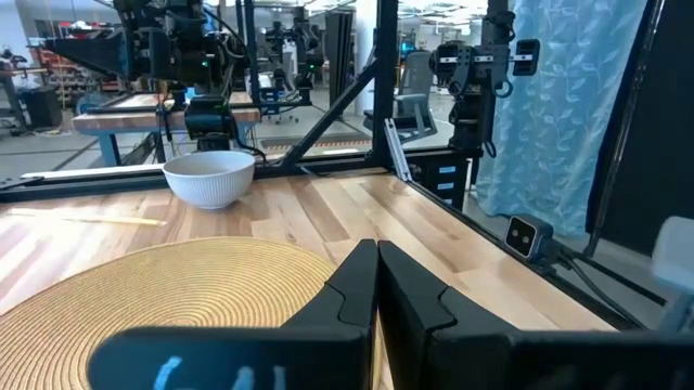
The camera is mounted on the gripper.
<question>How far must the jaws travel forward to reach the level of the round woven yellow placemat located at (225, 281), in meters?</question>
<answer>0.246 m forward.</answer>
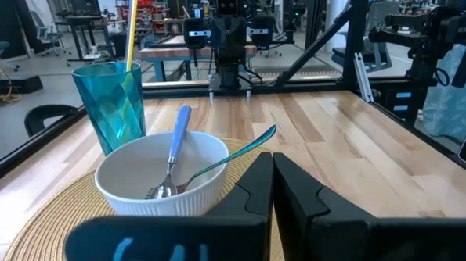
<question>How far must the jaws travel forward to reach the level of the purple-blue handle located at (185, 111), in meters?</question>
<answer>0.265 m forward.</answer>
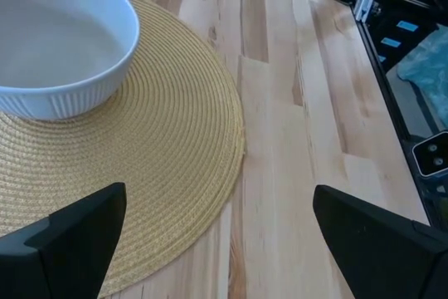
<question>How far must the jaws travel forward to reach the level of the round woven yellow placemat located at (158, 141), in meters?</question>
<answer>0.148 m forward.</answer>
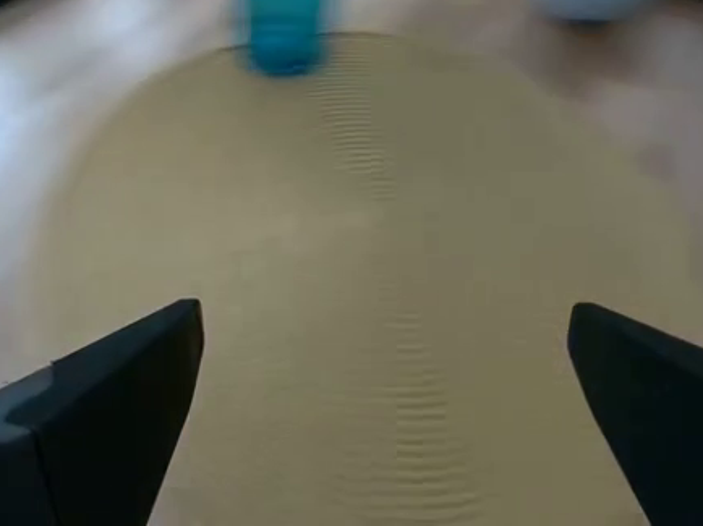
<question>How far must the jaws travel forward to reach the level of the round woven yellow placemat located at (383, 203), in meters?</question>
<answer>0.203 m forward.</answer>
